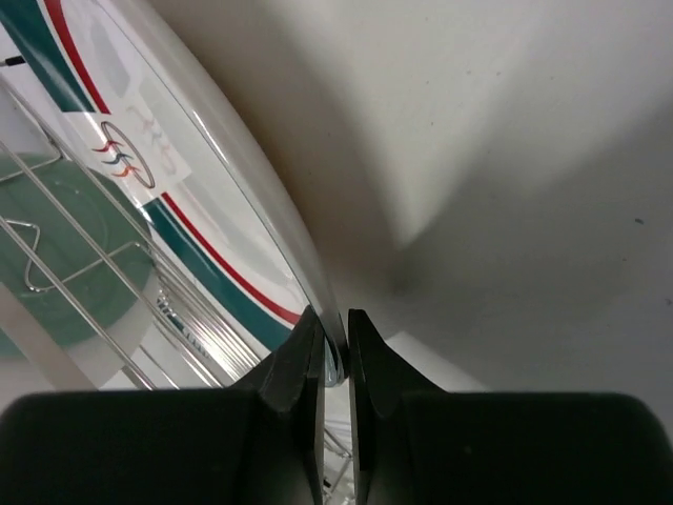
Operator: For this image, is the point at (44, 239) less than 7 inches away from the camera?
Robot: no
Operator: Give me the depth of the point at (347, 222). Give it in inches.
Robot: I'd say 4.9 inches.
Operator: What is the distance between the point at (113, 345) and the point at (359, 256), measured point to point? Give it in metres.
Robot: The distance is about 0.226 metres.
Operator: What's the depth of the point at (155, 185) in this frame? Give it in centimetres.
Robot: 21.0 centimetres or so.
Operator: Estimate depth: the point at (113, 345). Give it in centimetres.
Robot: Depth: 27.8 centimetres.
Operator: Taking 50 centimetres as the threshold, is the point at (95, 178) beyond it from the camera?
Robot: no
